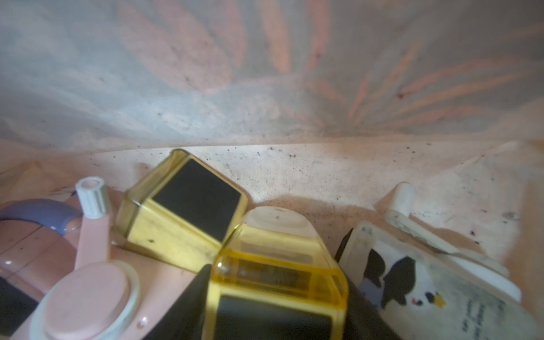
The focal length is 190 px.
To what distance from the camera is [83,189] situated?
0.118m

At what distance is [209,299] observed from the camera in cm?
6.1

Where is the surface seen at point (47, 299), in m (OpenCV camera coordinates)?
(-0.089, 0.049, 0.076)

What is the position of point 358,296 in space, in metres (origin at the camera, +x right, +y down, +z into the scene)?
(0.034, 0.045, 0.071)

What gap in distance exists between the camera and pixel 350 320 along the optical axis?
6.7 cm

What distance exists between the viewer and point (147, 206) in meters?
0.104

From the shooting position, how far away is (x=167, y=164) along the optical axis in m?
0.126

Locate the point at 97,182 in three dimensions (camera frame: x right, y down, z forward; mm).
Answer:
(-114, 10, 126)

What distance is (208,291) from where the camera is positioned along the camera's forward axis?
6.1 cm

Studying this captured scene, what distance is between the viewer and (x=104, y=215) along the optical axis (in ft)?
0.406

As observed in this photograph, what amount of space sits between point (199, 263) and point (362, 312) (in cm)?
8.1

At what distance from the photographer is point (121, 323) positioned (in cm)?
8.3

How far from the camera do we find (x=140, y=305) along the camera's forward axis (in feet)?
0.288
